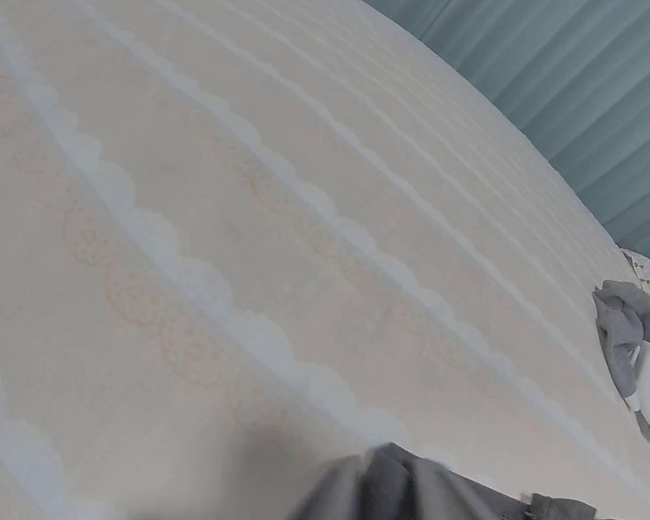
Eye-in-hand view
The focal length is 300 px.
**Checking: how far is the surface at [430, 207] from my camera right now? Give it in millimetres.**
207 millimetres

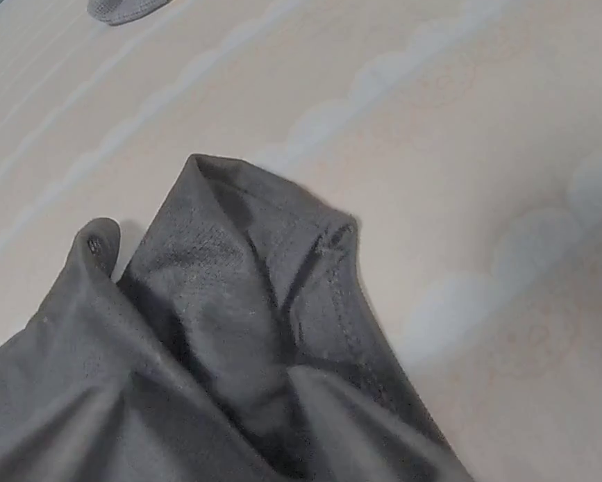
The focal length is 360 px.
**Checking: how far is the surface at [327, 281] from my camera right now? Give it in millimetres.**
107 millimetres

